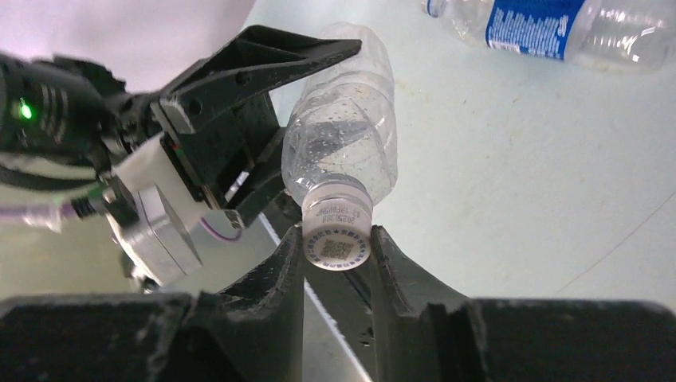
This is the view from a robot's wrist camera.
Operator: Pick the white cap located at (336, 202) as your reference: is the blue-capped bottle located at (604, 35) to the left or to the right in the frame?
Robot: Right.
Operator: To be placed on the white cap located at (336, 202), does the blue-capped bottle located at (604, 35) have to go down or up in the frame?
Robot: Down.
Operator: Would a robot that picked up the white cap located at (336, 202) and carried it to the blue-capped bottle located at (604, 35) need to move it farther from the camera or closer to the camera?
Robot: Farther.
